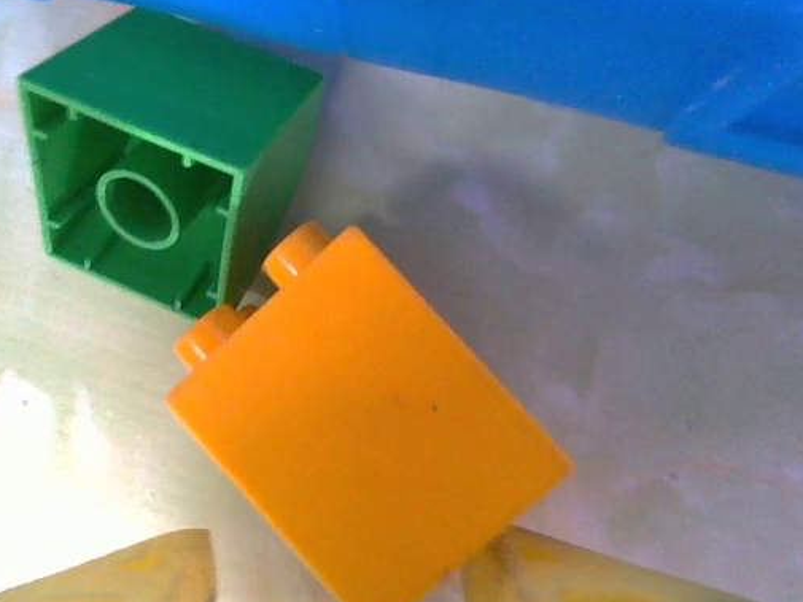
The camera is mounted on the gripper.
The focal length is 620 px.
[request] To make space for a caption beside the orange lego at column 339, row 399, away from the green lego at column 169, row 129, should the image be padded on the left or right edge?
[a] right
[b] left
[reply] a
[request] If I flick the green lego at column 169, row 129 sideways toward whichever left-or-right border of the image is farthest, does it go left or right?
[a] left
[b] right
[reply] b
